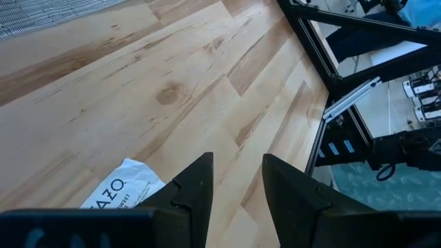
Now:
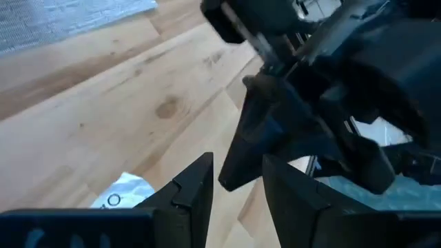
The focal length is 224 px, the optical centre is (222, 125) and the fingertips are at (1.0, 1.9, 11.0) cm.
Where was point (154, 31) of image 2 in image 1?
[152, 16]
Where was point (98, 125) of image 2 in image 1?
[99, 111]
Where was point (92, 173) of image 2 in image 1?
[95, 157]
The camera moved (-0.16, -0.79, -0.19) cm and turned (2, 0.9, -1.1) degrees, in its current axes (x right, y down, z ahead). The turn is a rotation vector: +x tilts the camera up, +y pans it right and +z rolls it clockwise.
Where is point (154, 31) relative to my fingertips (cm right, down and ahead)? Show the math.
In image 1: (152, 16)
Lens distortion: small
Corrected for the turn = (152, 16) rotated by (-2, -0.9, 1.1) degrees = (151, 24)
Shift in y = 24 − 31 = -7 px, too small to triangulate
Estimated depth ≈ 26.8 cm
Right of the camera ≈ -8.2 cm
Down from the camera ≈ -11.4 cm
From the fingertips = (right, down, depth) − fingertips = (-8.2, -11.4, 26.8) − (1.0, 1.9, 11.0) = (-9.2, -13.3, 15.8) cm
Between the fingers? no
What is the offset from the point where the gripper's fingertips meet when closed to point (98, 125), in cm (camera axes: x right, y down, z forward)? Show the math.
In image 1: (99, 111)
Lens distortion: small
Corrected for the turn = (99, 111) rotated by (-2, -0.9, 1.1) degrees = (95, 116)
Shift in y = 116 − 125 = -9 px, too small to triangulate
Estimated depth ≈ 19.8 cm
Right of the camera = (x − centre x) × depth / focal length = (98 − 222) × 19.8 / 224 = -11.0 cm
Down from the camera = (y − centre y) × depth / focal length = (125 − 125) × 19.8 / 224 = 0.0 cm
From the fingertips = (right, down, depth) − fingertips = (-11.0, 0.0, 19.8) − (1.0, 1.9, 11.0) = (-12.0, -1.9, 8.8) cm
Between the fingers? no
